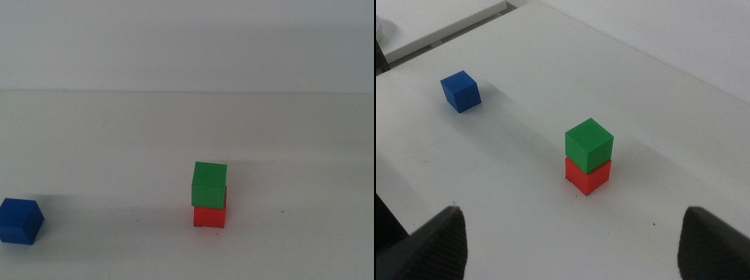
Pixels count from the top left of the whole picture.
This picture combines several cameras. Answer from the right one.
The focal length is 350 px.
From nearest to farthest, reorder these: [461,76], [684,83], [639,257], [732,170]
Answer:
[639,257]
[732,170]
[461,76]
[684,83]

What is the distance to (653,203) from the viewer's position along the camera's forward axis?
0.543m

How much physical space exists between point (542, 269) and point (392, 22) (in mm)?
736

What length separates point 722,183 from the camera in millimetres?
567

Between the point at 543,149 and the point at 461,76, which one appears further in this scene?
the point at 461,76

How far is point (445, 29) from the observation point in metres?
0.868

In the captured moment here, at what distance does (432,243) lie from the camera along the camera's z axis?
0.292 feet

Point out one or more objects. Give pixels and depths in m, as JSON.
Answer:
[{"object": "blue cube", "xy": [461, 91], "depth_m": 0.645}]

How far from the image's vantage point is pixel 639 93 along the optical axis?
0.705 meters

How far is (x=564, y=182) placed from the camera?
568 millimetres

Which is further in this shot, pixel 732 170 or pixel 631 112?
pixel 631 112

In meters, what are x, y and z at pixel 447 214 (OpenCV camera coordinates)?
(-0.034, 0.022, 0.104)

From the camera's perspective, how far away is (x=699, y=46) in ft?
2.228

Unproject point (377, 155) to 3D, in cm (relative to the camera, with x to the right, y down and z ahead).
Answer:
(-32.4, 2.6, 60.9)

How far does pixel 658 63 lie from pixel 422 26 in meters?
0.571

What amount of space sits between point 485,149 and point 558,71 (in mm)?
247

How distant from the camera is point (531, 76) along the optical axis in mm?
740

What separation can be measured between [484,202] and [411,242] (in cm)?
47.0
